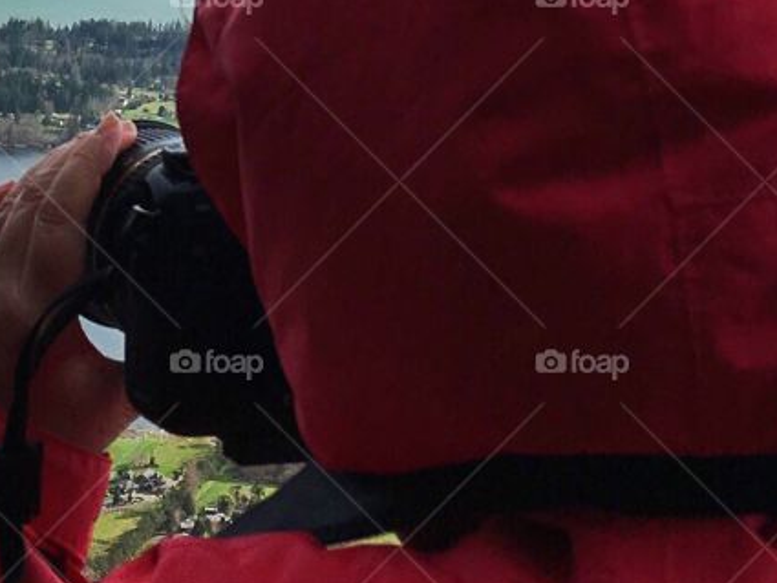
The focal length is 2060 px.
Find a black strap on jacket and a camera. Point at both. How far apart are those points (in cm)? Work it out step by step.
Black strap on jacket: at (633, 488), depth ≈ 68.3 cm
Camera: at (185, 304), depth ≈ 84.6 cm
Difference across the image ≈ 15.2 cm
Depth difference = 84.6 − 68.3 = 16.3 cm
Total distance = √(difference across the image² + depth difference²) = √(15.2² + 16.3²) = 22.3 cm
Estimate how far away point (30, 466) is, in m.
0.900
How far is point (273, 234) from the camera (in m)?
0.711
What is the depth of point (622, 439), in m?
0.675
